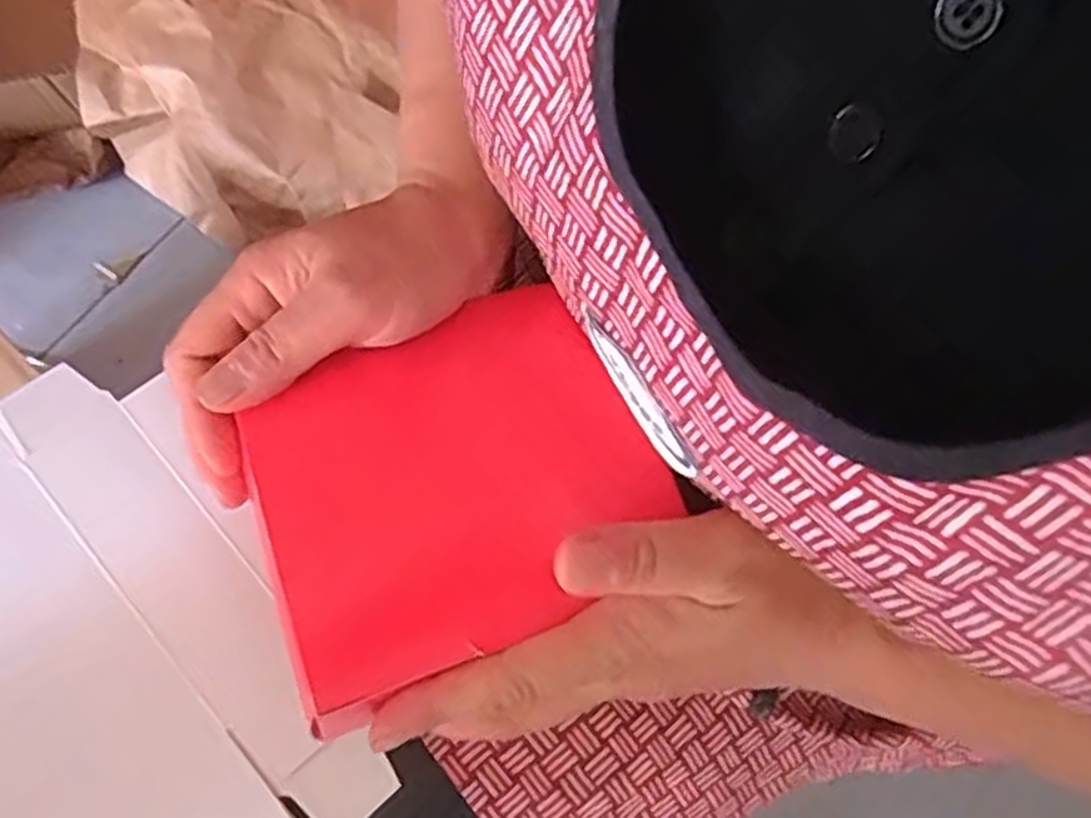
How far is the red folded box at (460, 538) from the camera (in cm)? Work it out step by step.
Edges: (295, 674), (675, 476)
True size ≈ 15.4 cm
Apparent size = √((675 − 295)² + (674 − 476)²) = 428 px
Focal length ≈ 860 px
Distance = focal length × true size ÷ apparent size = 860 × 15.4 ÷ 428 = 30.9 cm
